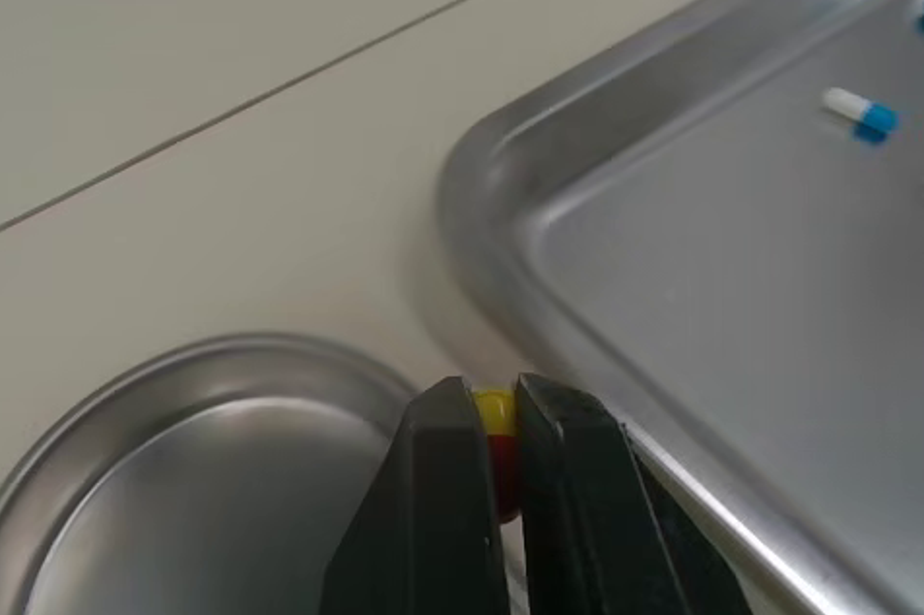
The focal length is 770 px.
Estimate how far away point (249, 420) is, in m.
0.20
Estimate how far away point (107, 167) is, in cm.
25.7
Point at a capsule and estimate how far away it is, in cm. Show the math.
Pixel: (872, 115)
Edges: (824, 97), (896, 126)
Size in the image = sqrt((896 - 824)^2 + (126 - 97)^2) = 78 px
Physical size: about 2.6 cm
Depth = focal length * physical size / size in the image = 770 * 2.6 / 78 = 25.7 cm
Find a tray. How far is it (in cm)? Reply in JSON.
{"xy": [134, 610], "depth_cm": 17.1}
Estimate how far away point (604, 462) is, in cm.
7.4
